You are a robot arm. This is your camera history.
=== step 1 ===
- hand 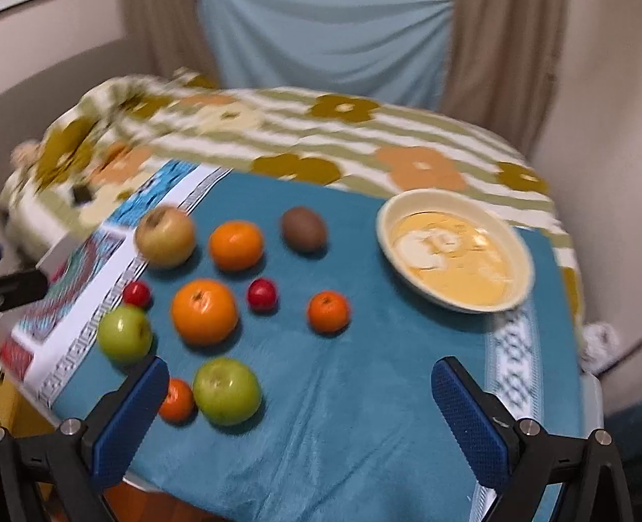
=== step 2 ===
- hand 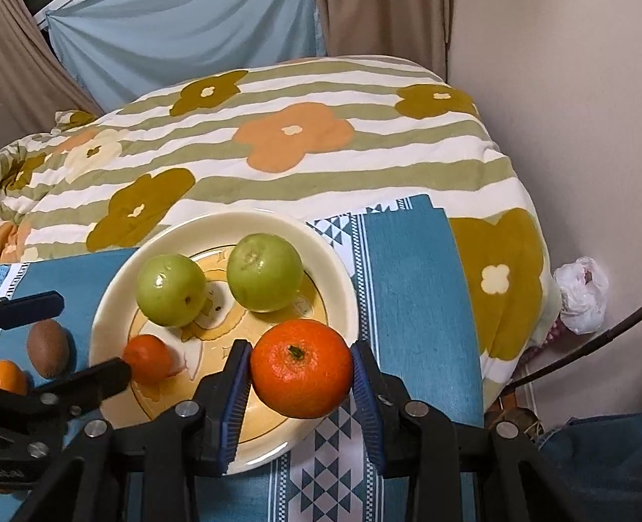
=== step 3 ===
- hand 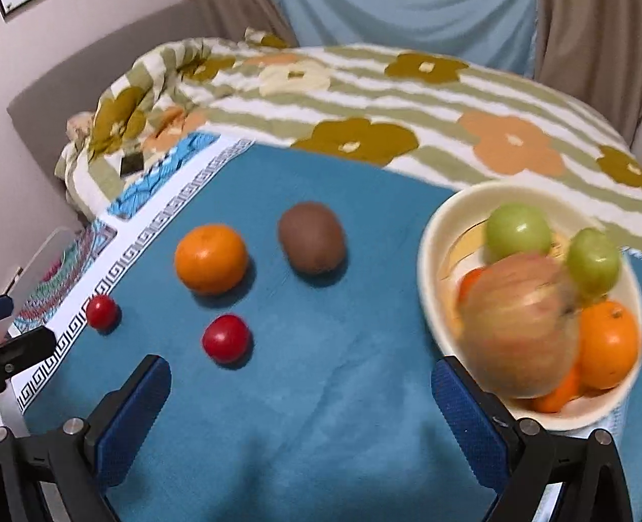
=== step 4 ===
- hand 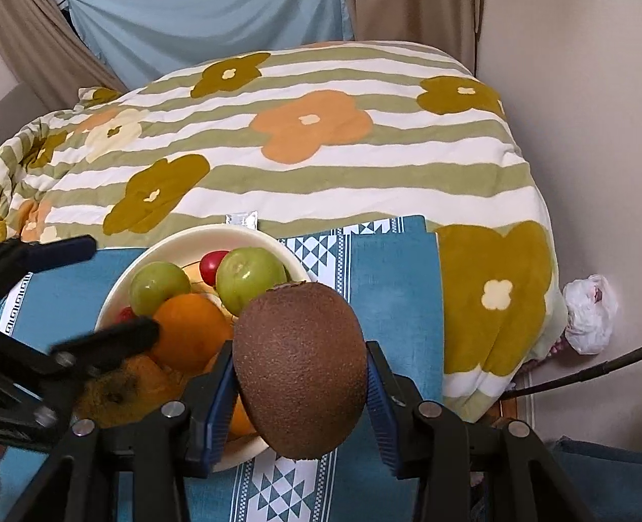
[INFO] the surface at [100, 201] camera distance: 688 millimetres
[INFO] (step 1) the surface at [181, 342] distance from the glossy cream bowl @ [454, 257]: 319 millimetres
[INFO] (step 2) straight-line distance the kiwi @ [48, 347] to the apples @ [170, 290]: 152 millimetres
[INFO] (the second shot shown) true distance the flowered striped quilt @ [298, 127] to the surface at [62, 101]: 1455 millimetres
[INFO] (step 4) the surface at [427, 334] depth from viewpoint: 214 millimetres
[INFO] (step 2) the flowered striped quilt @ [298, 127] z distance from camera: 704 millimetres
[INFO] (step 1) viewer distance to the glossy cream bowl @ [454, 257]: 357 millimetres
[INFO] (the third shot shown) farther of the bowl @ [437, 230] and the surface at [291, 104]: The surface at [291, 104]
